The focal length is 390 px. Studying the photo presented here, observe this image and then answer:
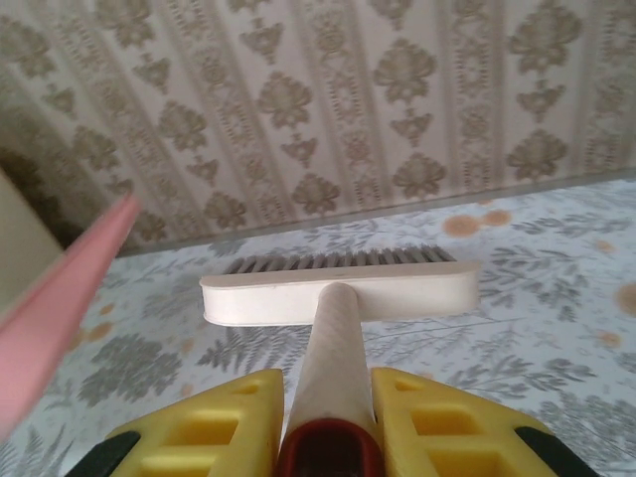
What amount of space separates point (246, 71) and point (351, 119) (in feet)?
0.438

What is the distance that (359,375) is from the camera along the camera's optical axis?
0.312 feet

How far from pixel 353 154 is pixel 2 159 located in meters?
0.514

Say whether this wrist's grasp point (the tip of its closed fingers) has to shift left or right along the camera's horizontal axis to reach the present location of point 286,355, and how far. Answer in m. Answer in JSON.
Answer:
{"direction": "left", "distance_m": 0.035}

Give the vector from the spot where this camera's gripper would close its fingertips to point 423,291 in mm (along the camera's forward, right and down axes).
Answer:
(103, 51, -9)

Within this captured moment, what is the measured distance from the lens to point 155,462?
0.185ft

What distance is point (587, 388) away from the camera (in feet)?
0.924

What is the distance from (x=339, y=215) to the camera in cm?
54.9

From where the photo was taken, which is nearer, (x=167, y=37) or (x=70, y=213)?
(x=167, y=37)

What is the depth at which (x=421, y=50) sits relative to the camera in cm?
41.0

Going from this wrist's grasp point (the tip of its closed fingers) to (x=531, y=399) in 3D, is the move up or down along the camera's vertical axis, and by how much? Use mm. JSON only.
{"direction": "down", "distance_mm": 85}

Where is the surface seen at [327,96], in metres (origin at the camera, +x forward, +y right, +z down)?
(0.453, 0.008, -0.165)

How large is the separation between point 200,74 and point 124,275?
0.308m

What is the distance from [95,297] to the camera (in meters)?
0.541

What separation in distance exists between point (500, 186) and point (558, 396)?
0.957 ft

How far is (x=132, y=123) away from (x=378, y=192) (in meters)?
0.336

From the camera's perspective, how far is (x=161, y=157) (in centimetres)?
53.3

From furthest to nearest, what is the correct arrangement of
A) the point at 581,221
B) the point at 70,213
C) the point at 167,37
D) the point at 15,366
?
the point at 70,213 → the point at 167,37 → the point at 581,221 → the point at 15,366

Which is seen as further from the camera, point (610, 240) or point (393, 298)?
point (610, 240)

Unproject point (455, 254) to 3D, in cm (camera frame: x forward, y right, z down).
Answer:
(41.7, 14.5, 1.8)

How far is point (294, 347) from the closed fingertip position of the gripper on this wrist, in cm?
30.0

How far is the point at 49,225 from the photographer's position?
0.640 m

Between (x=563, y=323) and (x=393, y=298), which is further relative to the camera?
(x=563, y=323)

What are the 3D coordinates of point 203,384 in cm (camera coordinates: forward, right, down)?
(38.0, -11.6, 14.3)

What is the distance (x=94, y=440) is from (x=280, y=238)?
0.977 ft

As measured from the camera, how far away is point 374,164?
1.652 ft

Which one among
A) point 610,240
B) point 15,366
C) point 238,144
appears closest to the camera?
point 15,366
